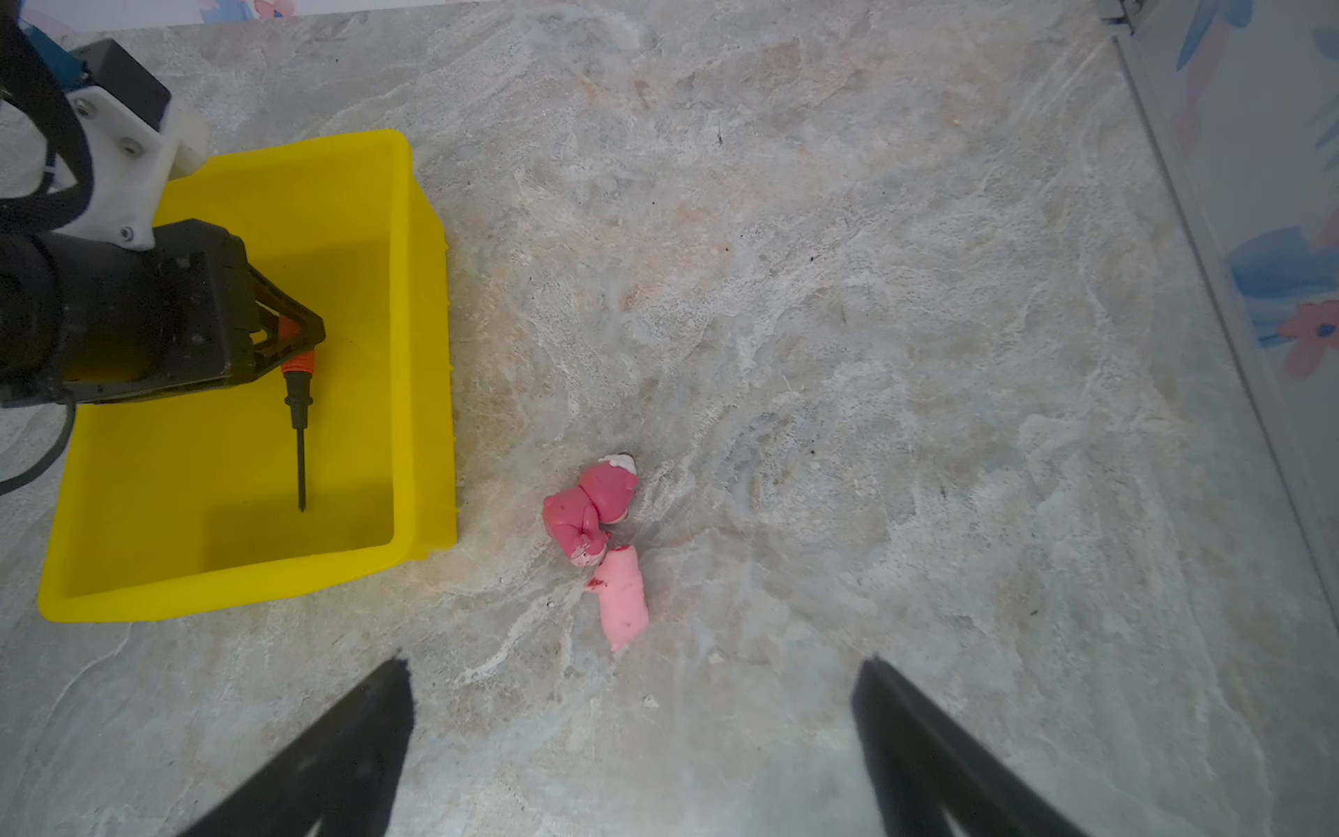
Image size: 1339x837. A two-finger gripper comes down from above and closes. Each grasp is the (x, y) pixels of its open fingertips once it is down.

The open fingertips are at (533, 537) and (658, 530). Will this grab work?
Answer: Yes

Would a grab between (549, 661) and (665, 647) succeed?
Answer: No

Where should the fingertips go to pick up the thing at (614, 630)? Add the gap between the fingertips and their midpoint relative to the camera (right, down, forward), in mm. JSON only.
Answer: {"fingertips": [[545, 555], [656, 543]], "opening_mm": 64, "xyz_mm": [-22, 72, 270]}

